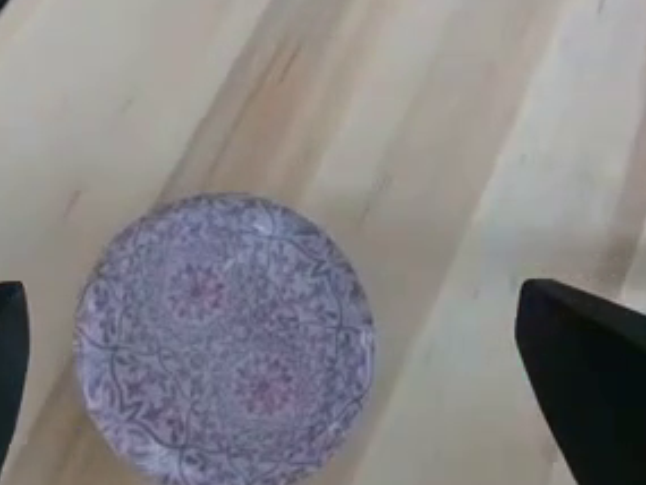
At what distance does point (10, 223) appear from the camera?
0.18m

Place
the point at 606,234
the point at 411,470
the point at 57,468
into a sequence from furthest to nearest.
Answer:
1. the point at 606,234
2. the point at 411,470
3. the point at 57,468

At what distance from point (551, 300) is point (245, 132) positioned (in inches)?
4.39

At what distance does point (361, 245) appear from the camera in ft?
0.66

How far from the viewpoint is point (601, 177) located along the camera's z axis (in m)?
0.22

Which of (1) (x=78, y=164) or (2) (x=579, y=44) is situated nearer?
(1) (x=78, y=164)

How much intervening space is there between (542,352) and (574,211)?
0.12 meters

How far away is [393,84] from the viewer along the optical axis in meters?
0.21

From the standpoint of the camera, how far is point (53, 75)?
18.5 cm

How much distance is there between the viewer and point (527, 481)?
20.0 centimetres

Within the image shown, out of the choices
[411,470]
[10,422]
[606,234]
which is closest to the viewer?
[10,422]

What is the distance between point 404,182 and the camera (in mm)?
206

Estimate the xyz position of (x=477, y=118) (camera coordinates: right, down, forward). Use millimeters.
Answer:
(43, -35, 215)

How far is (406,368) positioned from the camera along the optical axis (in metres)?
0.20

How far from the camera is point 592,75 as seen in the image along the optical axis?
0.23 meters

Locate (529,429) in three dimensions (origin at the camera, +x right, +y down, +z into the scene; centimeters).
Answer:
(5.2, 4.8, 20.3)

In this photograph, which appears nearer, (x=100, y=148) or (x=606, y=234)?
(x=100, y=148)

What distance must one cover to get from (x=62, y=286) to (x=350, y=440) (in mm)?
81

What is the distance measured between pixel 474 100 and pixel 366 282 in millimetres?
63

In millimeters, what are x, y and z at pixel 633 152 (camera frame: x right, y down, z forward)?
(89, -26, 226)

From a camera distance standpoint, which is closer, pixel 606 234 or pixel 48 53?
pixel 48 53

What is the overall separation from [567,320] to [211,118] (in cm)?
12.0

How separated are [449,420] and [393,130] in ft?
0.26
